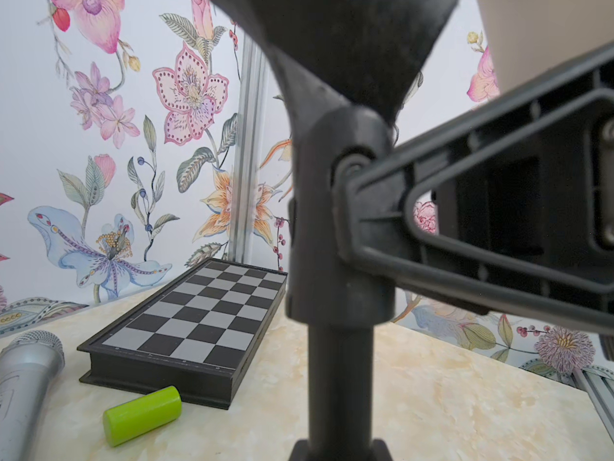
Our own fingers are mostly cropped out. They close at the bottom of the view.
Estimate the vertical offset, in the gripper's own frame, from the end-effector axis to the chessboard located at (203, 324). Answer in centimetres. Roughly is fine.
Move the gripper 15 cm down.
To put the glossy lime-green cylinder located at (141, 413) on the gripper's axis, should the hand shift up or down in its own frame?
It's down.
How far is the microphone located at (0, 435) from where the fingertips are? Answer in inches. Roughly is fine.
12 in away.
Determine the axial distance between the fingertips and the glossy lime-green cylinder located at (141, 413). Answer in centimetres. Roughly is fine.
Around 14 cm forward.
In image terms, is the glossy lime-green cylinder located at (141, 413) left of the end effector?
Yep.
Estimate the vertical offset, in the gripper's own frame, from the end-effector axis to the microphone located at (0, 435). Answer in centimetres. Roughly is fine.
It's 12 cm down in the gripper's frame.
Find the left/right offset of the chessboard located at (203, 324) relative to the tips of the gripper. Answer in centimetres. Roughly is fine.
Roughly 18 cm left.
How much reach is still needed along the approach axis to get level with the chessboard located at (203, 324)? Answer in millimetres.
Roughly 282 mm ahead of the tips.
